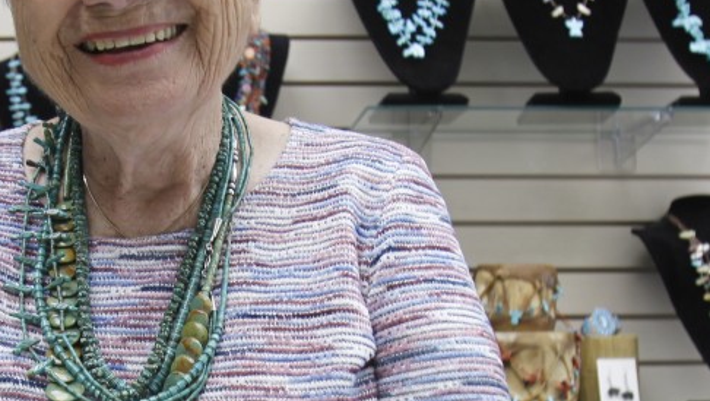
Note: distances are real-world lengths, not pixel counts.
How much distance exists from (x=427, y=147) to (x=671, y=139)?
0.55 meters

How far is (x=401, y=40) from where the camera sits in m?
2.42

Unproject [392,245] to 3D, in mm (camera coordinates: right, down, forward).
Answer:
(35, 42, 1102)

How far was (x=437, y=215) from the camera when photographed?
45.4 inches

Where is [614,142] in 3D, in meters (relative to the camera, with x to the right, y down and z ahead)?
(0.58, -0.13, 2.65)

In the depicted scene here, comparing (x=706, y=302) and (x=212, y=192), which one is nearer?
(x=212, y=192)

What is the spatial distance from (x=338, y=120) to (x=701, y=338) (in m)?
0.90

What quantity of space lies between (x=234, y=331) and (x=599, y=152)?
174cm

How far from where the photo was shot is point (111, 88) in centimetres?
102

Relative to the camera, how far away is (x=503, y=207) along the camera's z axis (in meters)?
2.64

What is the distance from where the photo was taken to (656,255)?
252cm

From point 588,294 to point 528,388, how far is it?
0.38m

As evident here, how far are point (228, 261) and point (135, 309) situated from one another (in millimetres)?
98

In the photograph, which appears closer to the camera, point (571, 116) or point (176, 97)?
point (176, 97)

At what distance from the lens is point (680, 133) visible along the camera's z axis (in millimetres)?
2664

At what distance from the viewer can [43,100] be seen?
2353 mm

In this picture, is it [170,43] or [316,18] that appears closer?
[170,43]

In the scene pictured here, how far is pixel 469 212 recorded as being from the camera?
2636 mm

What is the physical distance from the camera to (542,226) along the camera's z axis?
2649mm

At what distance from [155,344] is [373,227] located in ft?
0.76

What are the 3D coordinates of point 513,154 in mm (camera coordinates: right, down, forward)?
(354, -103, 2644)
